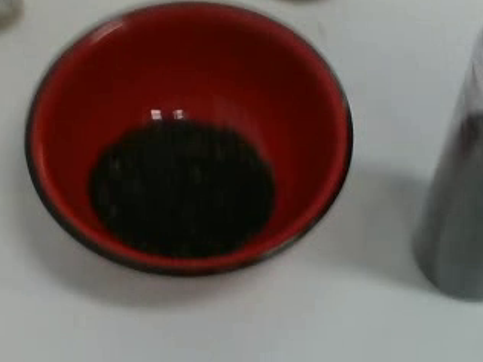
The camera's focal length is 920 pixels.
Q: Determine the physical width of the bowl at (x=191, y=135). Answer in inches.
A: 6.1 inches
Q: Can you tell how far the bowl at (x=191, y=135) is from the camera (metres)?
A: 0.503 metres
